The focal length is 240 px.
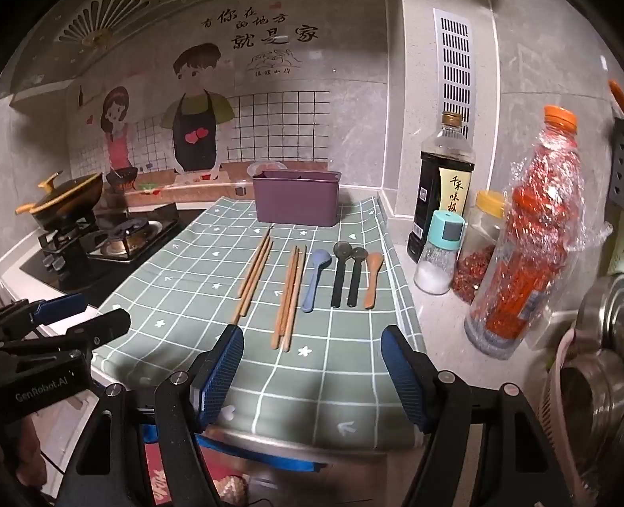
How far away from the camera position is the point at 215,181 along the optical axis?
68.1 cm

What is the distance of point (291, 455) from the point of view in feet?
0.511

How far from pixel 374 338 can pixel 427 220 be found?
0.711 feet

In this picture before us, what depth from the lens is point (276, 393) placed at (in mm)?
202

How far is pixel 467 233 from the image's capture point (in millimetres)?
313

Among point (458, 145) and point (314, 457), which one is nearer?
point (314, 457)

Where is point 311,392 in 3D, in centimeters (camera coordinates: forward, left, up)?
(20.4, 0.1, -13.1)

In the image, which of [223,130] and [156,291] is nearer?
[156,291]

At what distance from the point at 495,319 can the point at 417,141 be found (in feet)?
1.064

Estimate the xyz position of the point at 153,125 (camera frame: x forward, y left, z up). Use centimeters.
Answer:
(59.6, 51.6, 42.7)

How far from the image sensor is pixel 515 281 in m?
0.185

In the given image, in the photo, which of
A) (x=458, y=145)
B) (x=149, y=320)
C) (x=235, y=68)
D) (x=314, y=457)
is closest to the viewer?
(x=314, y=457)

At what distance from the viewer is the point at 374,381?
0.213 m

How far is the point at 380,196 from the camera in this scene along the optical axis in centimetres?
57.2

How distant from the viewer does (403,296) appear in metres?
0.320

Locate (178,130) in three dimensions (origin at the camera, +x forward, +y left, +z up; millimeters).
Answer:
(604, 410, 384)

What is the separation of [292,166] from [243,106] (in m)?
0.223

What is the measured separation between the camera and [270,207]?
536 mm

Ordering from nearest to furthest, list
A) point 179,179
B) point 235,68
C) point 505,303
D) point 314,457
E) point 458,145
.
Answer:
point 314,457 < point 505,303 < point 458,145 < point 235,68 < point 179,179

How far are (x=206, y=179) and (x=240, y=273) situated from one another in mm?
447

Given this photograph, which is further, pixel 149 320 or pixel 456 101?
pixel 456 101

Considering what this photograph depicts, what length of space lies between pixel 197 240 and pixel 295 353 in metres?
0.354

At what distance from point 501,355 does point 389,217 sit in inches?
12.69
